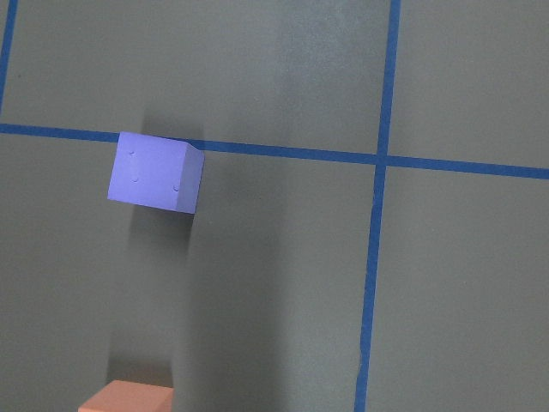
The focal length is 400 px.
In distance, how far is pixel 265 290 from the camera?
38.4 cm

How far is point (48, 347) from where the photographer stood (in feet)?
1.293

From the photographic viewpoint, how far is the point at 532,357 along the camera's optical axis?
36.4 cm

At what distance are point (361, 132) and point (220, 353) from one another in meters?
0.255

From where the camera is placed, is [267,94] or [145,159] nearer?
[145,159]

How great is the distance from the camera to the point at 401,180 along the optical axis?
1.257 feet

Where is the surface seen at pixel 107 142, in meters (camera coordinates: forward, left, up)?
(0.405, 0.171, 0.064)

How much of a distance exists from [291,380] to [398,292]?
132 millimetres

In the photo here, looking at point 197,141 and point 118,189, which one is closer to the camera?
point 118,189

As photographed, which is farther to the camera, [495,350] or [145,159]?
[495,350]

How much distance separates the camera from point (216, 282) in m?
0.388

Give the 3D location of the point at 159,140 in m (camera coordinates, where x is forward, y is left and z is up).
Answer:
(0.340, 0.098, 0.055)

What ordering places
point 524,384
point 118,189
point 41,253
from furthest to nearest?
point 41,253
point 524,384
point 118,189

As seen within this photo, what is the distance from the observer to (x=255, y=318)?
383 millimetres

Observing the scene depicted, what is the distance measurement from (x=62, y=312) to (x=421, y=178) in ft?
1.243

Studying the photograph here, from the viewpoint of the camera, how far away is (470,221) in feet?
1.235

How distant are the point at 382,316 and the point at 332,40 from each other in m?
0.275

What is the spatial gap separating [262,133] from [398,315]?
0.219 m

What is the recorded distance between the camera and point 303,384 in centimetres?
37.6

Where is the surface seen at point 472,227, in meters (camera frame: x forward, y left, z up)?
(0.376, -0.188, -0.021)

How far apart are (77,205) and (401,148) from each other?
32.9 centimetres

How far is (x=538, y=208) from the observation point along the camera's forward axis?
37.3cm

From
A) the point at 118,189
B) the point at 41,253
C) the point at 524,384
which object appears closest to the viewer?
the point at 118,189
